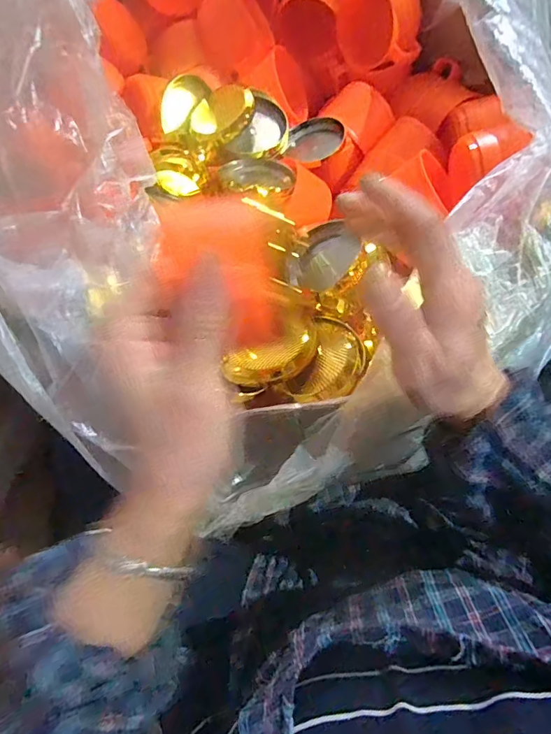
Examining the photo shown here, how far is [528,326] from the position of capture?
0.39 meters

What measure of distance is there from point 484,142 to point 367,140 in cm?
17.5

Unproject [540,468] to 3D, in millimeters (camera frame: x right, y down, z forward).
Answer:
(163, 63, 275)

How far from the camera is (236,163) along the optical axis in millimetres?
511

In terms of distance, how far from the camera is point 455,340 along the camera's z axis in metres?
0.24

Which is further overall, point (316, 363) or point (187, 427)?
point (316, 363)

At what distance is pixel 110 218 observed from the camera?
1.225 feet

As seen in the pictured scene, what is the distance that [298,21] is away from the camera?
597 millimetres

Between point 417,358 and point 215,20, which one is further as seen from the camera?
point 215,20

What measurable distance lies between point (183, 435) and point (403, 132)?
49.8 cm

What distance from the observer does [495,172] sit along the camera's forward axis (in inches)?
15.33

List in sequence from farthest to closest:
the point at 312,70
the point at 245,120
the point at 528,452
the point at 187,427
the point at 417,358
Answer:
the point at 312,70 > the point at 245,120 > the point at 528,452 > the point at 417,358 > the point at 187,427

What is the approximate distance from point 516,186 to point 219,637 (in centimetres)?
47.0

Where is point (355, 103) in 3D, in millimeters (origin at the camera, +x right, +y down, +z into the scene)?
(102, -335, 568)

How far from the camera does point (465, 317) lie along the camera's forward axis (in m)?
0.24

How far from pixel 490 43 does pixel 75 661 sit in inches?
23.53

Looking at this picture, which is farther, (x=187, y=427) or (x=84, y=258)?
(x=84, y=258)

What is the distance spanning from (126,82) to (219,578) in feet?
1.83

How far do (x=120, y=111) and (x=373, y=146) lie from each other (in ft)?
1.03

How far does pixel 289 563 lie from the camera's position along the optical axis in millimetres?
453

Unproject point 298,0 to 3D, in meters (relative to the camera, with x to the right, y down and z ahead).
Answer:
(0.030, -0.476, 0.581)

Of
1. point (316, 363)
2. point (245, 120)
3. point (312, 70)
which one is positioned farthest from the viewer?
point (312, 70)

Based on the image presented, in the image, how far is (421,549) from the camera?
446 millimetres
